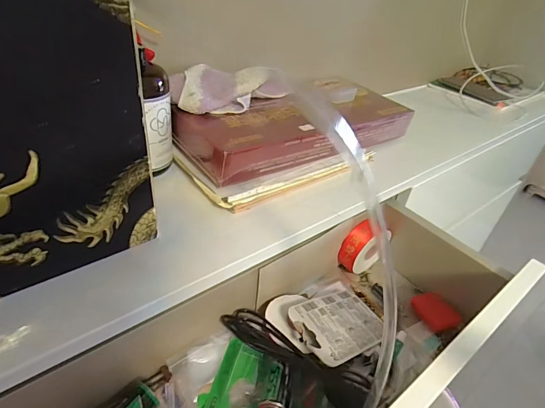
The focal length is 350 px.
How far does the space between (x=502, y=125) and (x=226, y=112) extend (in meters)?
0.68

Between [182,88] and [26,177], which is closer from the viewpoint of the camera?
[26,177]

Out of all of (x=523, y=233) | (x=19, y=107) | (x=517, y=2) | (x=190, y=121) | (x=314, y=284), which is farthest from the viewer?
(x=523, y=233)

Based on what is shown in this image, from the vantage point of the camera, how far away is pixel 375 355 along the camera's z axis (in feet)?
1.31

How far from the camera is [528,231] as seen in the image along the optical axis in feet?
7.00

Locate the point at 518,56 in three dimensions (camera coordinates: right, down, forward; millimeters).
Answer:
(635, -382, 906)

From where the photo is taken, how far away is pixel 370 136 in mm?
521

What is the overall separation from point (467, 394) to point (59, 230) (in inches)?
49.52

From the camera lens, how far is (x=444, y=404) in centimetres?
85.7

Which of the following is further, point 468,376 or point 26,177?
point 468,376

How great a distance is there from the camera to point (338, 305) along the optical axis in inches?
17.06

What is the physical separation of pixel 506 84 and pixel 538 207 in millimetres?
1589

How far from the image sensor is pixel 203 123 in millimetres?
429

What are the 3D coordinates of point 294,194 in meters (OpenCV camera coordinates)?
(0.027, -0.011, 0.437)

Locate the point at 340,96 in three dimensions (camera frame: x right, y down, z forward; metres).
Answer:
(0.106, -0.169, 0.553)

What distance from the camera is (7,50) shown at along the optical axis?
216 millimetres

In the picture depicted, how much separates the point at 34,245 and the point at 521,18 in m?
1.12

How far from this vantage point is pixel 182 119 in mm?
433

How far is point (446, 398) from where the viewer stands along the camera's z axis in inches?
34.34

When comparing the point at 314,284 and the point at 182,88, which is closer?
the point at 182,88

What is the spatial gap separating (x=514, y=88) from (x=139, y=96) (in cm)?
96.0

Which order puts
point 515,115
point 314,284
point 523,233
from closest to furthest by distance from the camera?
point 314,284, point 515,115, point 523,233

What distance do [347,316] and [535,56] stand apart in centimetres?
89.6
